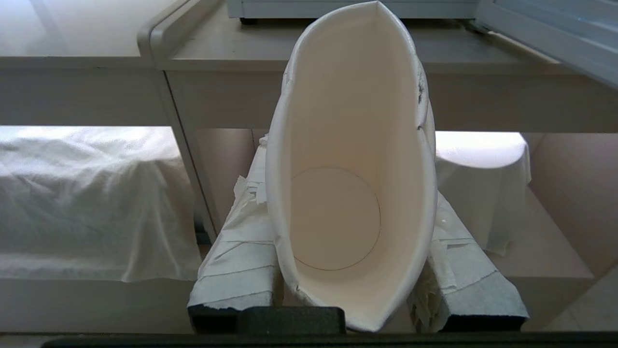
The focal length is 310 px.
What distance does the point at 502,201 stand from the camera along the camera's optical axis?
0.646m

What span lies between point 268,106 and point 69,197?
56.7 centimetres

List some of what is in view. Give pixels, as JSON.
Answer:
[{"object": "white paper cup", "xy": [338, 218]}]

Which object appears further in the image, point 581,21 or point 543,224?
point 543,224

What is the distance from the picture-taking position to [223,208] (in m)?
0.614

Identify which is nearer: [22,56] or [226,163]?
[22,56]

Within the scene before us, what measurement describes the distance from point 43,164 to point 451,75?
2.803ft

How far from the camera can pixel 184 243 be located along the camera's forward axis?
711 millimetres

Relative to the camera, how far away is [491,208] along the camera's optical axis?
63.9 centimetres

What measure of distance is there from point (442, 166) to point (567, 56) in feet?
1.109

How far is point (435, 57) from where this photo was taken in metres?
0.386

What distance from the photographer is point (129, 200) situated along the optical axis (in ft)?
2.248

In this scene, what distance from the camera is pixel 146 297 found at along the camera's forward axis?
2.672 ft

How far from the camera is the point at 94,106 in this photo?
1.419 ft

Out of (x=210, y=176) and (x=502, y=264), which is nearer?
(x=210, y=176)

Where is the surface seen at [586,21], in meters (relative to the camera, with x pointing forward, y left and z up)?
(0.291, -0.257, 0.143)

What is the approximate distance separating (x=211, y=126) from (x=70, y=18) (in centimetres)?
30.5

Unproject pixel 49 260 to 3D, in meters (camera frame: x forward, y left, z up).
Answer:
(0.730, 0.613, -0.201)
